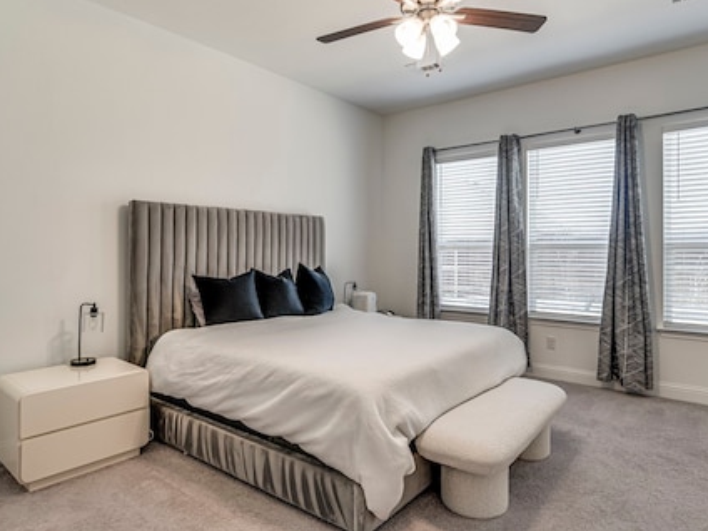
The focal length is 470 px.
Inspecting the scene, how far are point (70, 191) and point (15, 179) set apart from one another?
30cm

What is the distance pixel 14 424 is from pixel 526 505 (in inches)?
102

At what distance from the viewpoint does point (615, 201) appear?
4.09m

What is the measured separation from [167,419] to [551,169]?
156 inches

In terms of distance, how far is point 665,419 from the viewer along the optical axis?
3.50 m

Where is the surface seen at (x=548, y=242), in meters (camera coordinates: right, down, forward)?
(1.91, -0.23, 4.62)

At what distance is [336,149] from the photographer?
5118 millimetres

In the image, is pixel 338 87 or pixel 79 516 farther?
pixel 338 87

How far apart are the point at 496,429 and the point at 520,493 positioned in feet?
1.65

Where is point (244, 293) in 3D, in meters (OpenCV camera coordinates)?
(-0.82, 0.20, 3.55)

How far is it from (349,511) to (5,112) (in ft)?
9.46

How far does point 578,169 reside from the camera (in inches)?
174

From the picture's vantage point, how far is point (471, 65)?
416 centimetres

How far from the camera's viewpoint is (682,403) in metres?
3.87

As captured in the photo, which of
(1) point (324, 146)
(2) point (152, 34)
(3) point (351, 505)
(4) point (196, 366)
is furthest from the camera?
(1) point (324, 146)

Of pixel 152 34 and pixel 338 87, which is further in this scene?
pixel 338 87

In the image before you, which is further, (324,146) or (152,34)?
(324,146)

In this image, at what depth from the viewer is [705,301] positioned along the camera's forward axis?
3.85m

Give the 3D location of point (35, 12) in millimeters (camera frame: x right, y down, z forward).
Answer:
(-1945, -1551, 2821)

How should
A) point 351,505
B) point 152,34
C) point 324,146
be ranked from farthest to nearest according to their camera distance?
point 324,146 > point 152,34 > point 351,505

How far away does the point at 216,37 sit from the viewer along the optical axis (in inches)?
142

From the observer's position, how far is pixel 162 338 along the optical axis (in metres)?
3.20

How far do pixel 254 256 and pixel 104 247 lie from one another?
122 centimetres
